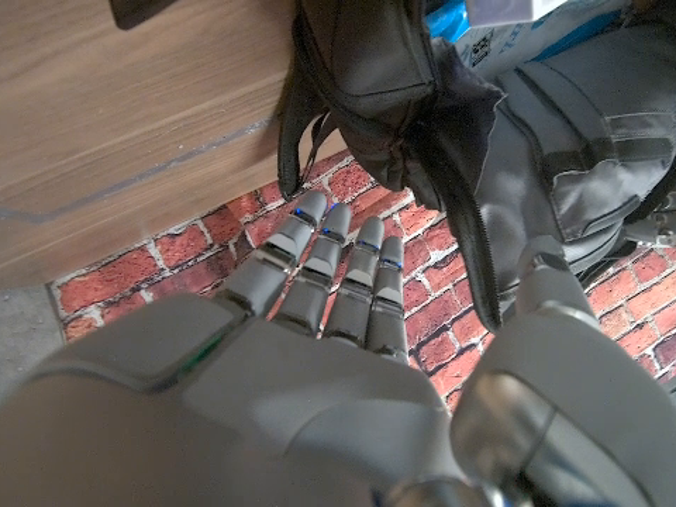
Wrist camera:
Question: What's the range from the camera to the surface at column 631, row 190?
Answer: 8.6 inches.

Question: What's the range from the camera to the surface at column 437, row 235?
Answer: 27.3 inches.

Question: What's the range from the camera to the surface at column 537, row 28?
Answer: 10.2 inches.

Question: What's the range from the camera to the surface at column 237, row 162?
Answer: 20.0 inches.

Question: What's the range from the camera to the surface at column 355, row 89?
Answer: 7.4 inches.

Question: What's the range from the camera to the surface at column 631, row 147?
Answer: 8.3 inches.

